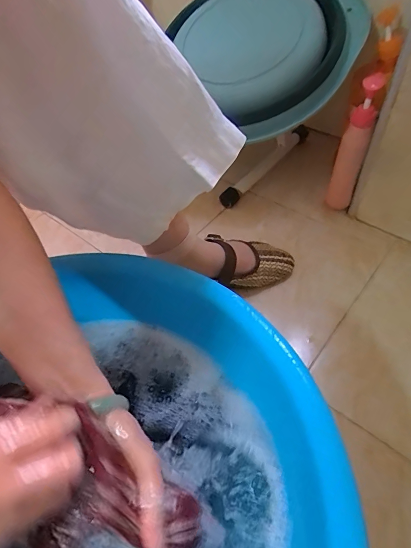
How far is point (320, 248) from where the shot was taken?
2.107ft

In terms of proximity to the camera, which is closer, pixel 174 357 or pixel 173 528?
pixel 173 528

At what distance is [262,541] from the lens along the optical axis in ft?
1.117

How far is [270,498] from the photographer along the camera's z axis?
34.5 cm

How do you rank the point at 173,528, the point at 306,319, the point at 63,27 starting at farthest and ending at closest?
the point at 306,319 > the point at 173,528 > the point at 63,27

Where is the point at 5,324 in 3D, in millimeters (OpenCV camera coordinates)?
(-159, 40, 289)

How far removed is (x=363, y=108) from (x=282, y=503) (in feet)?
1.901

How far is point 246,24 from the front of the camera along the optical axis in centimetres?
88.1

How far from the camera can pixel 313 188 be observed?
29.39 inches

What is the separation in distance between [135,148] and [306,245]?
0.408 m

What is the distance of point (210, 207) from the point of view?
0.709 m

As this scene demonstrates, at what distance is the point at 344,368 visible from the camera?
50.4 centimetres

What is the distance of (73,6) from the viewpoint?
0.247 meters

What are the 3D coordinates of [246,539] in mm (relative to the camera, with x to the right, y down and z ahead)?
(39, 252, 345)

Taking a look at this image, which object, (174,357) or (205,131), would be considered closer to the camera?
(205,131)

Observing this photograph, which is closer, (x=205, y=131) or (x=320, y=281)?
(x=205, y=131)

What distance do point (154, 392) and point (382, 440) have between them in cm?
28.3

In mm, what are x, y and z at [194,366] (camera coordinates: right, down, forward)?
(-13, 111, 435)

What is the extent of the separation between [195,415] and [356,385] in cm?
22.9

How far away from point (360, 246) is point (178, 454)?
474 millimetres

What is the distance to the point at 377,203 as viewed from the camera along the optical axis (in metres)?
0.644

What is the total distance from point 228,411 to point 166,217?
0.755ft

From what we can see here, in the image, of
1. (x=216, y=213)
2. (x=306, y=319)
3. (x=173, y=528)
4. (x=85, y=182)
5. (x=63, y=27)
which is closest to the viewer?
(x=63, y=27)
